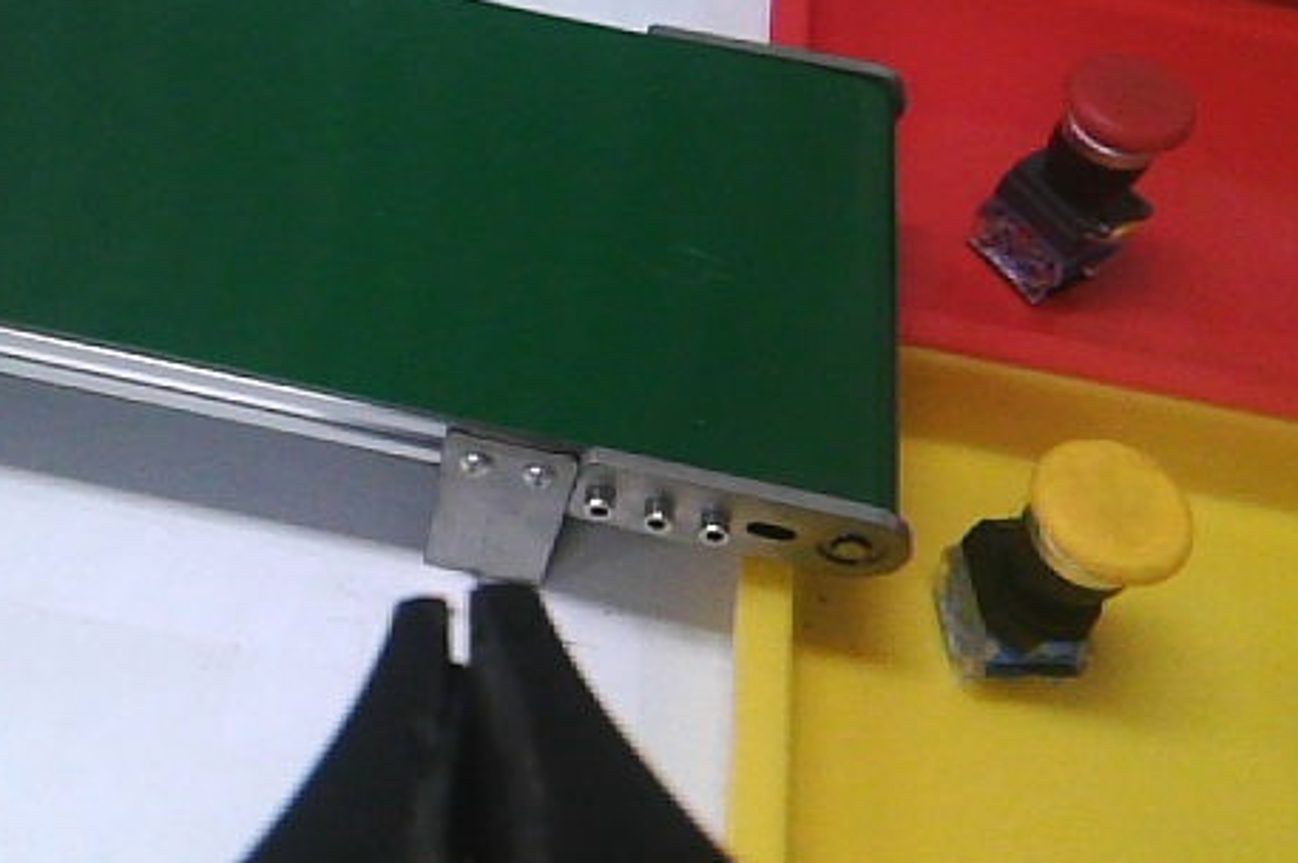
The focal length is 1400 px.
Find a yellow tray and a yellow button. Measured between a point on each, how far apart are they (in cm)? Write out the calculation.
Yellow tray: pixel (1123, 847), depth ~ 35.7 cm
Yellow button: pixel (1109, 515), depth ~ 32.9 cm
Difference across the image ~ 8.9 cm
Depth difference = 35.7 - 32.9 = 2.8 cm
Distance = sqrt(difference across the image**2 + depth difference**2) = sqrt(8.9**2 + 2.8**2) = 9.3 cm
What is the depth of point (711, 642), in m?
0.383
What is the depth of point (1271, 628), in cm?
39.9
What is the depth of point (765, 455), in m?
0.337
